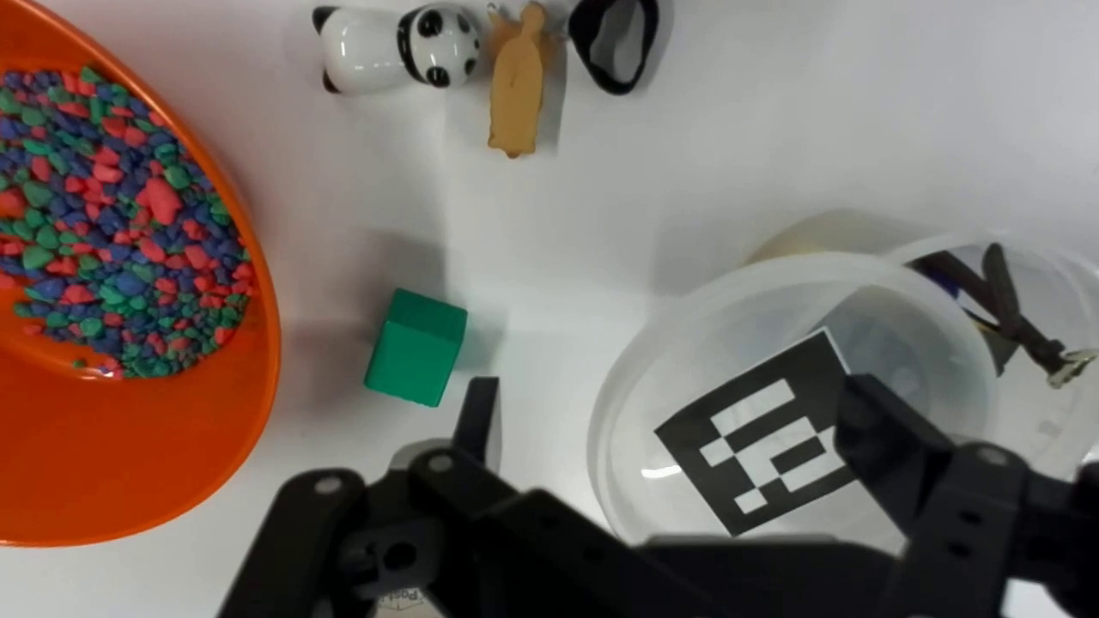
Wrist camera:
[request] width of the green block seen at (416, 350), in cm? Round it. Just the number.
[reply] 3
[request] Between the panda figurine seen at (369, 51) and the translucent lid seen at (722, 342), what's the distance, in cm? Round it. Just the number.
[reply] 14
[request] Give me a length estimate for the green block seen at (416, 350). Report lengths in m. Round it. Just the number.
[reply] 0.04
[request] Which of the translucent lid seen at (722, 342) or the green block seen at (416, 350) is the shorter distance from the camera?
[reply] translucent lid
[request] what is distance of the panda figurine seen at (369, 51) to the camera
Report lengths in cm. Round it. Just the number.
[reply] 20
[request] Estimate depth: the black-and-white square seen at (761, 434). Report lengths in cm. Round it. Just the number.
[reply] 20
